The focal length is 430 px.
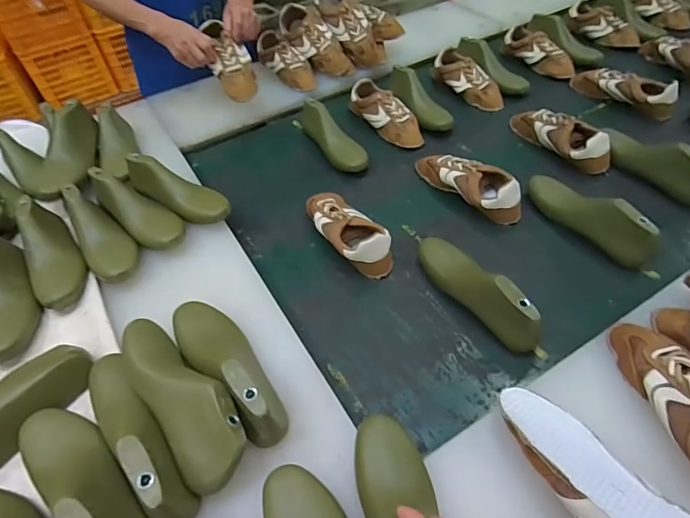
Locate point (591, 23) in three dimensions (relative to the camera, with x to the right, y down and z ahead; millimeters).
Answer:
(728, -695, 1276)

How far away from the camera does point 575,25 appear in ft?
4.24

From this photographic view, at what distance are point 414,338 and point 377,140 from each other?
1.790 feet

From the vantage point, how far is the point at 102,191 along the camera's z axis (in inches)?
30.93

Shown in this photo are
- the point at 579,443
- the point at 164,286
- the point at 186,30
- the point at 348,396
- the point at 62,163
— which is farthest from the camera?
the point at 186,30

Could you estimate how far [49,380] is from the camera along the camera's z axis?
558 mm

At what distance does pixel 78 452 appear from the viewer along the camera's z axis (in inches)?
19.84

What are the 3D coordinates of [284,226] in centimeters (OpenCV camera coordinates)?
(-12.1, -6.4, 86.3)

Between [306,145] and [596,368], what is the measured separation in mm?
752

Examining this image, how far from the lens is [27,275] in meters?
0.70

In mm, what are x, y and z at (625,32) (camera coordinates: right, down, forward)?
(802, -648, 1234)

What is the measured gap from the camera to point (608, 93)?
3.465 feet

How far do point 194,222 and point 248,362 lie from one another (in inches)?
12.54

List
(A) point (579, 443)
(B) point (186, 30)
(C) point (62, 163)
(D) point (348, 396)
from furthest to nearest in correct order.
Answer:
(B) point (186, 30) > (C) point (62, 163) > (D) point (348, 396) > (A) point (579, 443)

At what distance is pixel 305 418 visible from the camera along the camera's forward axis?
1.820 ft

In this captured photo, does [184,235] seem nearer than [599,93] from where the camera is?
Yes

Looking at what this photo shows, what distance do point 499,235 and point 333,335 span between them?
1.178 feet

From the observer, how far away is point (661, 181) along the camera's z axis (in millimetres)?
850

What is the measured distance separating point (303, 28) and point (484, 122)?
529 millimetres

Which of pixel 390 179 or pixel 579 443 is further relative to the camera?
pixel 390 179

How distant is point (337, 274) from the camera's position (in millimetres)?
769

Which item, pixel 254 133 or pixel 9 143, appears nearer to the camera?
pixel 9 143

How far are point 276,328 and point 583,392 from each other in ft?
1.41
